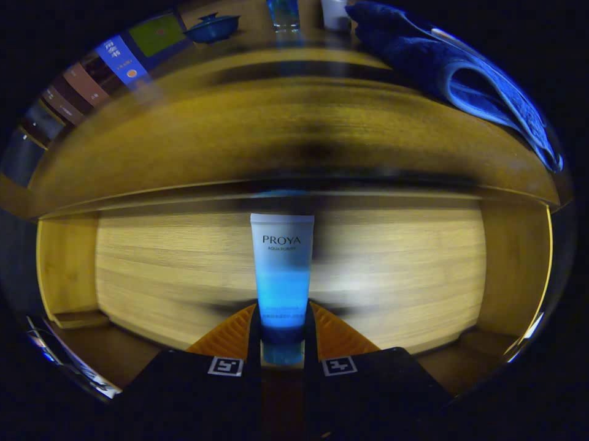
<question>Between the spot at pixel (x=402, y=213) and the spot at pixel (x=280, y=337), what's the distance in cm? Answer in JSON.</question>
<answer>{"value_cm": 13.3}</answer>
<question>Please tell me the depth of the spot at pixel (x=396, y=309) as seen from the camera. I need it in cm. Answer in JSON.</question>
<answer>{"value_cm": 12.9}</answer>
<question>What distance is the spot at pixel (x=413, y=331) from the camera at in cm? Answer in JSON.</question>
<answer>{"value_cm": 12.5}</answer>
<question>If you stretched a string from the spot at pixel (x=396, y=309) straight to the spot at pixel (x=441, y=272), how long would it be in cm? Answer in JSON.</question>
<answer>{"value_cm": 5.4}</answer>
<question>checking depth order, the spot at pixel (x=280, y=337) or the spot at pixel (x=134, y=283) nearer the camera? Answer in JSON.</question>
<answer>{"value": "spot at pixel (x=280, y=337)"}</answer>
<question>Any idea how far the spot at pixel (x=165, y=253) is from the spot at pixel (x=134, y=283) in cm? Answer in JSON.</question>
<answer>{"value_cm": 6.3}</answer>
